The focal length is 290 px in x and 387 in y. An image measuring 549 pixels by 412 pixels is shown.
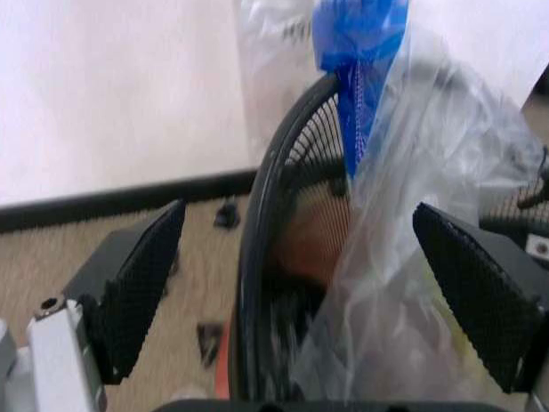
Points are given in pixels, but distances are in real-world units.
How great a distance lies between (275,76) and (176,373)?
1.154ft

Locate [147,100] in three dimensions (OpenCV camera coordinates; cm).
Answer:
(-20.1, -12.4, 45.8)

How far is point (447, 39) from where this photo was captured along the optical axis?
503 millimetres

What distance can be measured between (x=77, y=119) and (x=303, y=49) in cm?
36.1

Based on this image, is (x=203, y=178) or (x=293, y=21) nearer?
(x=293, y=21)

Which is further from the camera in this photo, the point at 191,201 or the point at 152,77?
the point at 191,201

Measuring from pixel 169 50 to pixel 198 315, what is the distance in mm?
315

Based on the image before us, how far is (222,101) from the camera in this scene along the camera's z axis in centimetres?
48.5

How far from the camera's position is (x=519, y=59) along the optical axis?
22.51 inches

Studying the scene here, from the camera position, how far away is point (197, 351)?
17.82 inches

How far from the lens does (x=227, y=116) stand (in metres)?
0.503

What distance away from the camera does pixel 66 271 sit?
51.0 cm

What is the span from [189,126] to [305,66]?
0.233m

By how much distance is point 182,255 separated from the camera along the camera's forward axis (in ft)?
1.769

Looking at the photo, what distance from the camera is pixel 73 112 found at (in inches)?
17.47

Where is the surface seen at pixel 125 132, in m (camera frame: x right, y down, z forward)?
(-0.247, -0.092, 0.481)

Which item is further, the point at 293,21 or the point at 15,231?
the point at 15,231

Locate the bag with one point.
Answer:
(419,199)
